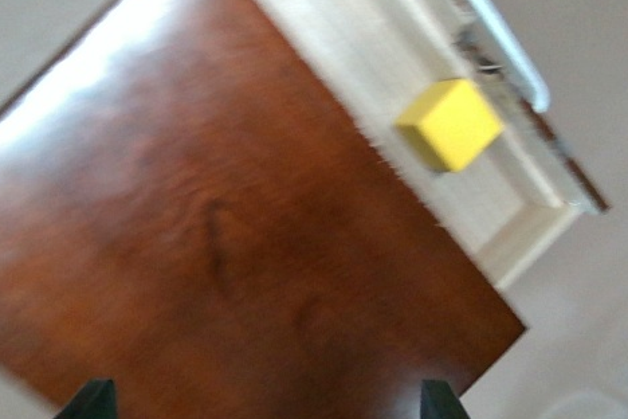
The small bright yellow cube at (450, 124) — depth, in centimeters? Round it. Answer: 37
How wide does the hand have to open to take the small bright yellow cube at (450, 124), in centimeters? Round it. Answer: 6
